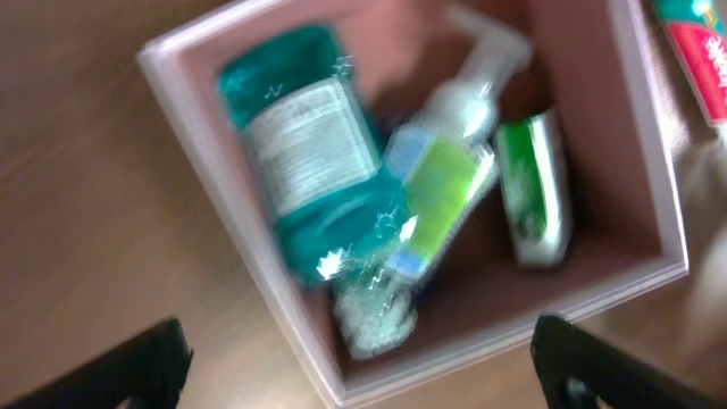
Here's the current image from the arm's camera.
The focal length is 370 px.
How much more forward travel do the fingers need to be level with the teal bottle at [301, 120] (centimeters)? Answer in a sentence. To be level with the teal bottle at [301, 120], the gripper must still advance 12.7 centimeters.
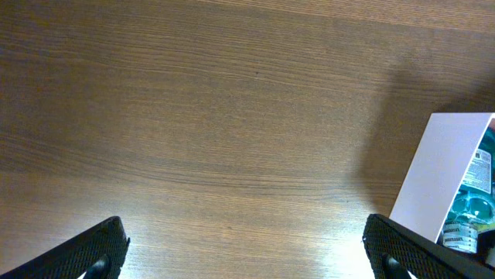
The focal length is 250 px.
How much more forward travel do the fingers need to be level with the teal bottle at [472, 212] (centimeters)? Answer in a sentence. To be level with the teal bottle at [472, 212], the gripper must still advance 16.9 centimeters.
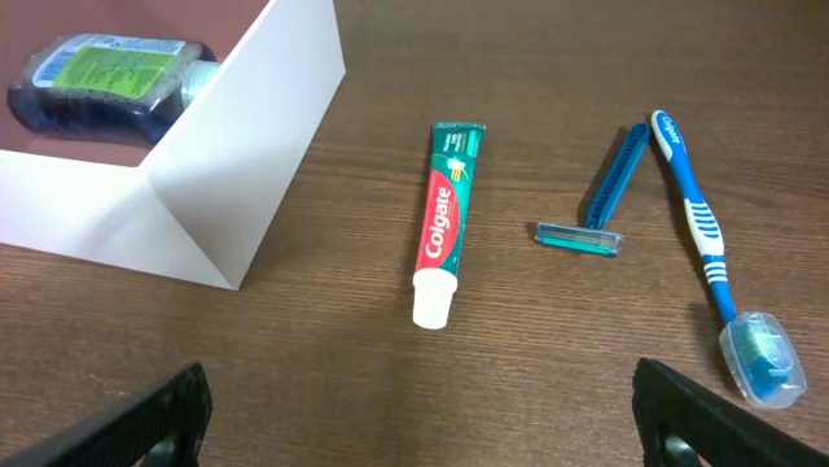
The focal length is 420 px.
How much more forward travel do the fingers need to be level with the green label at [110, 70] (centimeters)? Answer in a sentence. To be level with the green label at [110, 70], the gripper must still advance 19.6 centimeters.
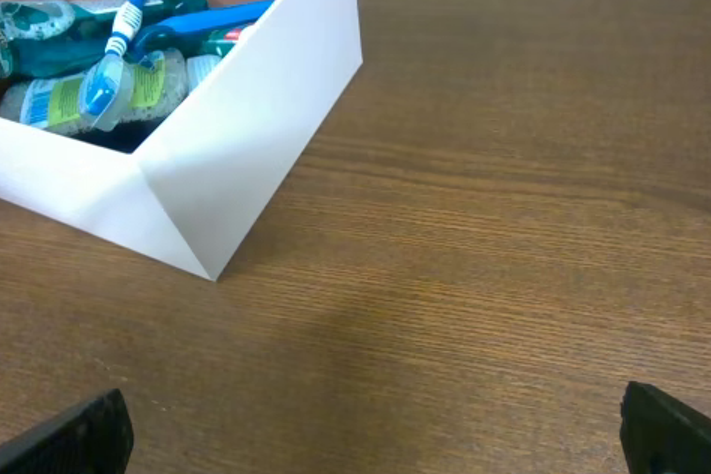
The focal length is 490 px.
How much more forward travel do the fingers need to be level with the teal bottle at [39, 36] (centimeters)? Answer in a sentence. To be level with the teal bottle at [39, 36], the gripper must still advance 20.6 centimeters.
